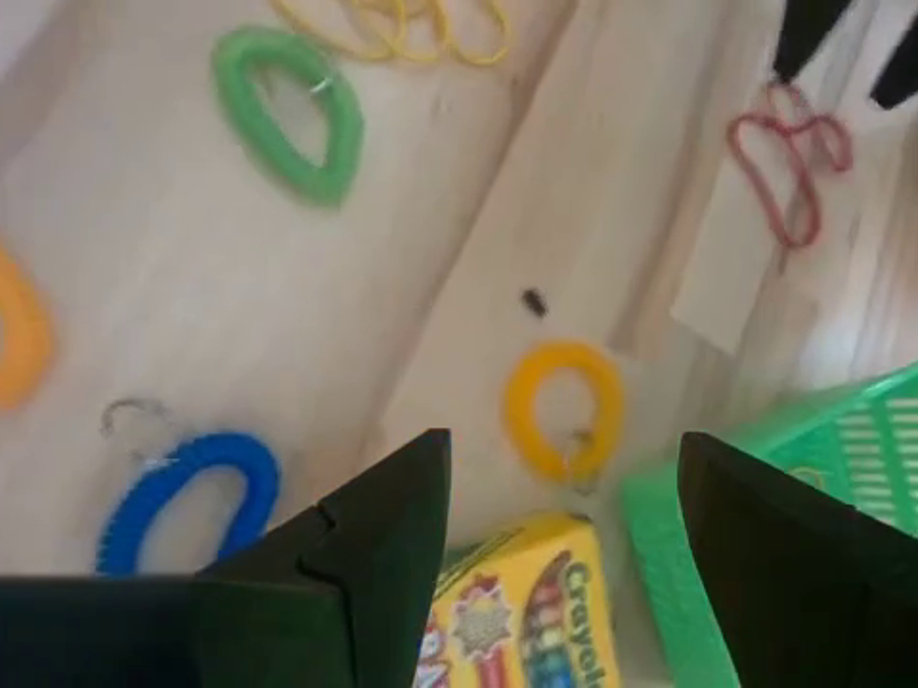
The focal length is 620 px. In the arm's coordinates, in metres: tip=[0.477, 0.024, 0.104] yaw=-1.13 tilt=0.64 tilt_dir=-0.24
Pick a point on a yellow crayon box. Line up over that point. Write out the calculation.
Yellow crayon box: at (517, 627)
Where the gripper would land: (408, 440)
Error right in the image: about 0.029 m
Error up in the image: about -0.058 m
Image right, in the arm's axes = (cos(yaw), sin(yaw)) = (cos(-1.13), sin(-1.13)) = (0.427, -0.904)
Image up, in the arm's axes = (-sin(yaw), cos(yaw)) = (0.904, 0.427)
Move = error right * image right + error up * image up = 0.029 * (0.427, -0.904) + (-0.058) * (0.904, 0.427) = (-0.040, -0.051) m
Goal = tip + move = (0.477, 0.024) + (-0.040, -0.051) = (0.437, -0.027) m
Length of the move = sqrt((-0.040)^2 + (-0.051)^2) = 0.065 m
Lined up already (within 0.02 m)? 0.065 >= 0.02, so no
